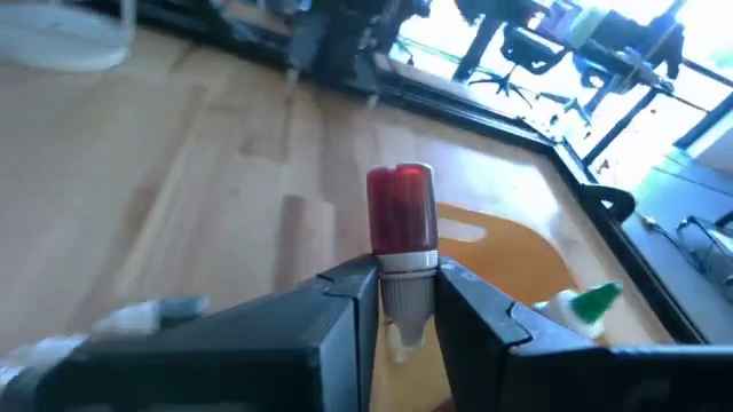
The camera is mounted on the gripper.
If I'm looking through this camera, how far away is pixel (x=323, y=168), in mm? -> Looks like 362 mm.
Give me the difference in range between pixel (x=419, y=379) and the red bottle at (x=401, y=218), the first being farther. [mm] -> Estimated 143 mm.
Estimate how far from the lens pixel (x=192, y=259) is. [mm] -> 243 mm, roughly.
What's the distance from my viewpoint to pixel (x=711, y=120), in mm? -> 3705 mm or so.
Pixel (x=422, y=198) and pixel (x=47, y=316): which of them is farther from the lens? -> I think pixel (x=47, y=316).
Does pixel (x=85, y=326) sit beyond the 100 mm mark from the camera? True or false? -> True
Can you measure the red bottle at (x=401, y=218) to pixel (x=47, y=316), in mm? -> Just about 205 mm.
